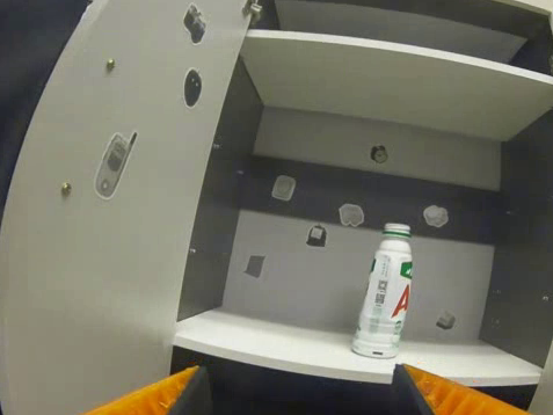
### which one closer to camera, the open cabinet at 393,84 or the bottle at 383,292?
the bottle

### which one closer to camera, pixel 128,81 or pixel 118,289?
pixel 128,81

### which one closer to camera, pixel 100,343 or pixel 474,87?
pixel 100,343

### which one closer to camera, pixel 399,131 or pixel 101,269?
pixel 101,269

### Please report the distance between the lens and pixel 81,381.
23.2 cm

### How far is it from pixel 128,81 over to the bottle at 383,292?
38.6 cm

